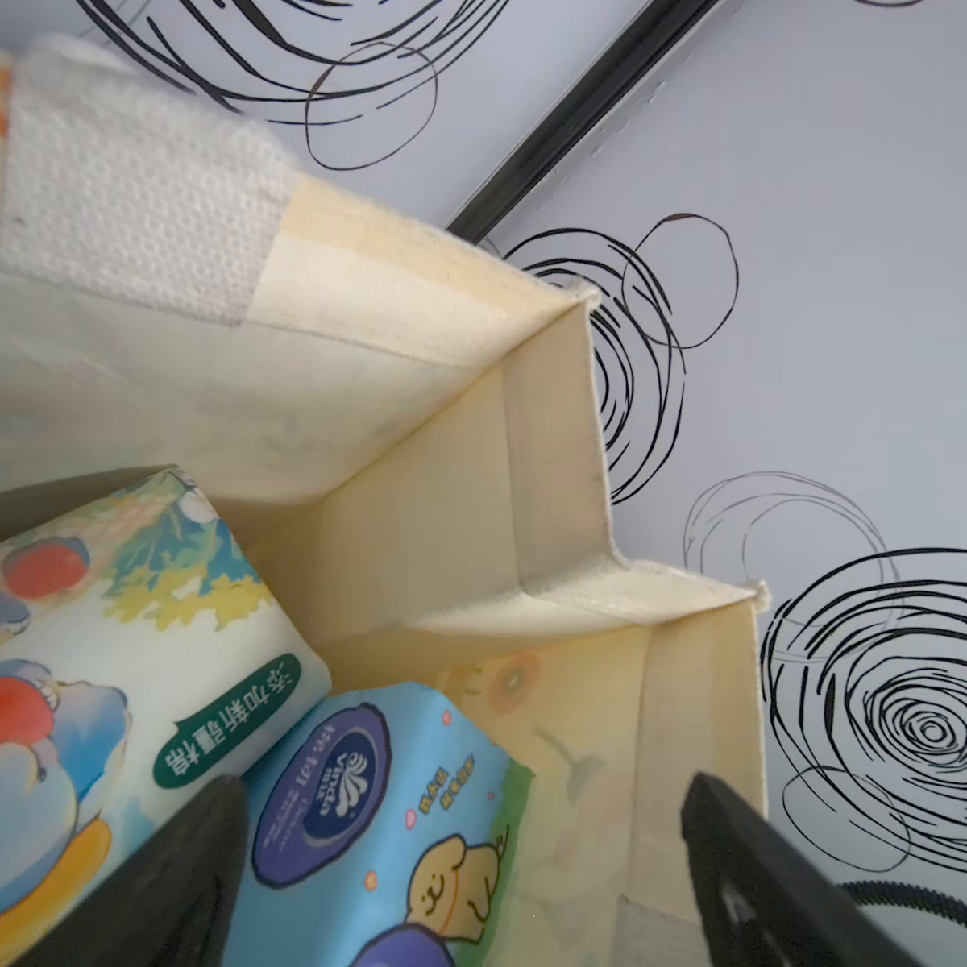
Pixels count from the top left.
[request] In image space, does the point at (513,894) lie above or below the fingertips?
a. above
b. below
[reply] b.
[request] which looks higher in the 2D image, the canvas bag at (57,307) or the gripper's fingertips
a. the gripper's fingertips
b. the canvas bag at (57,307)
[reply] b.
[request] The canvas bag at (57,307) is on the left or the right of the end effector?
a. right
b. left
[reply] b.
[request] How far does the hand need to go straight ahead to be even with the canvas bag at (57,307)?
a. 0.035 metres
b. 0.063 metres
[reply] a.
